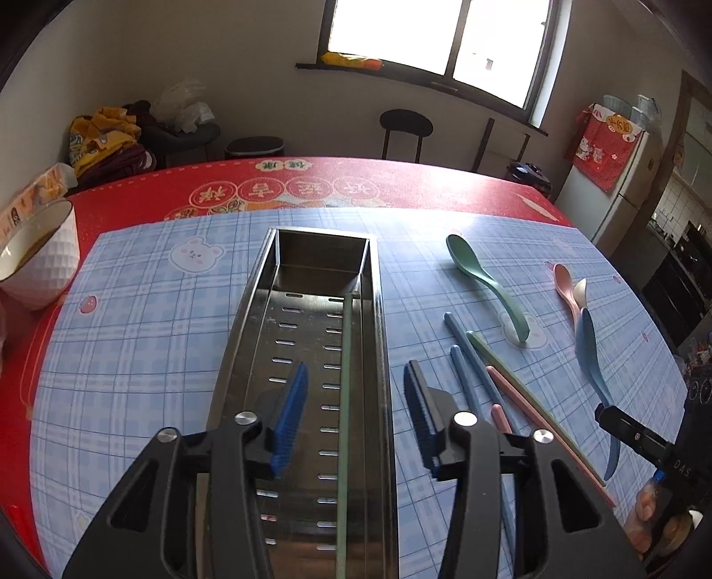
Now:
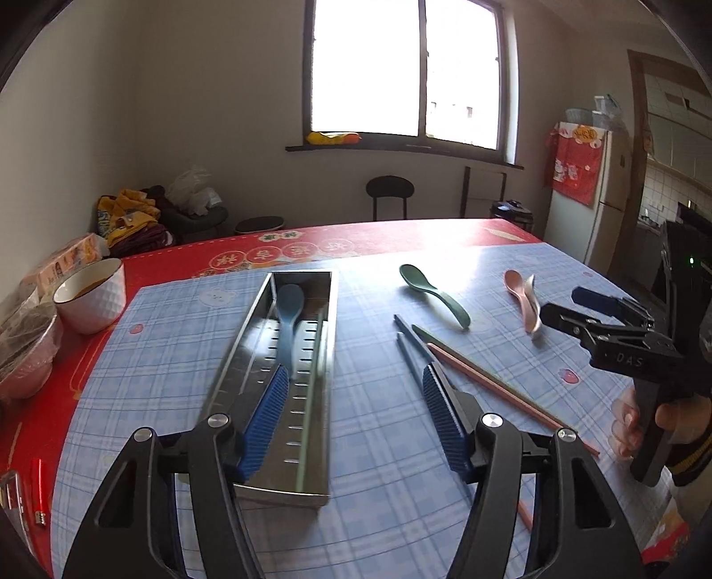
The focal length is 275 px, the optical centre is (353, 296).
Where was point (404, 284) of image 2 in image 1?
[450, 261]
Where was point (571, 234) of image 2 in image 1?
[582, 212]
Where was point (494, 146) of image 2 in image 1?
[522, 105]
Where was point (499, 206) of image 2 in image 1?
[518, 167]
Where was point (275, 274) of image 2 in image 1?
[281, 232]
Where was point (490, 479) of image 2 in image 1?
on the gripper
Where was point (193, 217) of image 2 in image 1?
[179, 135]
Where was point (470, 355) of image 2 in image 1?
[528, 384]
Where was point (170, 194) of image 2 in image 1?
[155, 110]
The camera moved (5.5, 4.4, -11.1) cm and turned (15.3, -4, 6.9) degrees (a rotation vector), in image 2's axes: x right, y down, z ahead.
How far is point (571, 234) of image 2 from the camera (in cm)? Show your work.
Match in image 1: (582, 212)
Lens distortion: too large to triangulate
Depth by eye ≈ 141.4 cm
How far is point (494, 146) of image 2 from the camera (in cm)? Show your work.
Match in image 1: (522, 105)
Lens distortion: too large to triangulate
Depth by eye ≈ 155.6 cm
